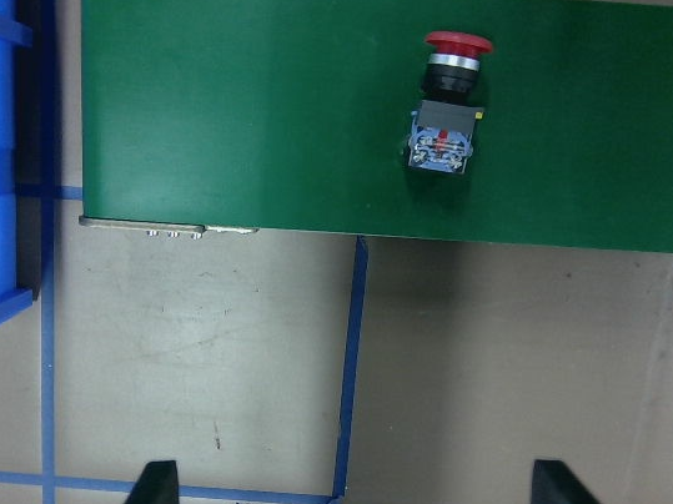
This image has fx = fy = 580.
depth reading for the point at <44, 124> - 42 centimetres
range the point at <78, 20> to the point at <114, 337> - 24 centimetres
range to the point at <363, 99> - 36 centimetres
the point at <507, 428> depth estimate - 47 centimetres
distance from camera to the point at <114, 337> - 45 centimetres
d_depth(the point at <415, 455>, the point at <78, 20>) - 6 centimetres
